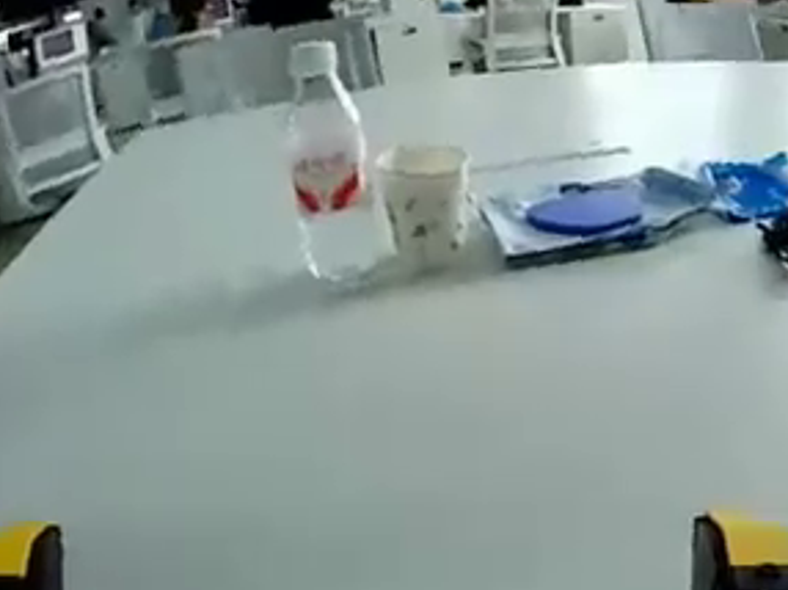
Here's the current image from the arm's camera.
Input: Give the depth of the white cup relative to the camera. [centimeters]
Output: 39.7 cm
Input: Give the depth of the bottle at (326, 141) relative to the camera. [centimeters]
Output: 37.6 cm
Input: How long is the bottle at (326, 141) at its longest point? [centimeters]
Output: 17.4 cm
